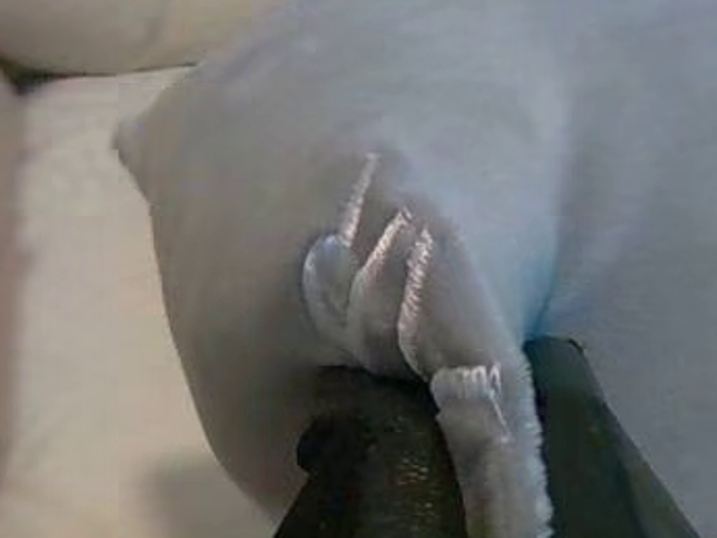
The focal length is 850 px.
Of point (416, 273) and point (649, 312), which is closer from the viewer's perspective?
point (416, 273)

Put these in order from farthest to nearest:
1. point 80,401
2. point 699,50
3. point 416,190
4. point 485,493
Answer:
point 80,401 → point 699,50 → point 416,190 → point 485,493

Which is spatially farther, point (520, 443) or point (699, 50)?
point (699, 50)

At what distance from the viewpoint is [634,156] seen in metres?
0.119

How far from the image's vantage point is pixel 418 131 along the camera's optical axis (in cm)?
10.5

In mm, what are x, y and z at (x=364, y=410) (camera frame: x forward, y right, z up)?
(71, 1, -12)

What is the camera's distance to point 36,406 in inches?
19.89

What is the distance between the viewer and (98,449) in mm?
465

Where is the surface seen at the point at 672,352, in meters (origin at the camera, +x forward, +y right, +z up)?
(0.102, 0.038, -0.010)

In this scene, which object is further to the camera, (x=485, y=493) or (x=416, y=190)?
(x=416, y=190)

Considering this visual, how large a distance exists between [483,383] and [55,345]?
54.0 centimetres

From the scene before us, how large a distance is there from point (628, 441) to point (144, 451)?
42.5cm

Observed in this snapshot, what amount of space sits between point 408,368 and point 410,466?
1.1cm

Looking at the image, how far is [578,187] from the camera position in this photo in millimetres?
112

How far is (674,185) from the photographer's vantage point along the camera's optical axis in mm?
117

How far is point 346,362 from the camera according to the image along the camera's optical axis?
0.081 meters

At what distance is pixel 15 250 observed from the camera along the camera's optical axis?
2.267 feet

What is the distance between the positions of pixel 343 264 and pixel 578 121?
5.4cm

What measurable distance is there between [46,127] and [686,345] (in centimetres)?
92.3

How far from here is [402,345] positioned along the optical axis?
0.245 ft

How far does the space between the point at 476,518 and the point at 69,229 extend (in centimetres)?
70.8

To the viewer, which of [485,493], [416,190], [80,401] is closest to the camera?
[485,493]

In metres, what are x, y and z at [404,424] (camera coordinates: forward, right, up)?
(0.069, 0.004, -0.013)
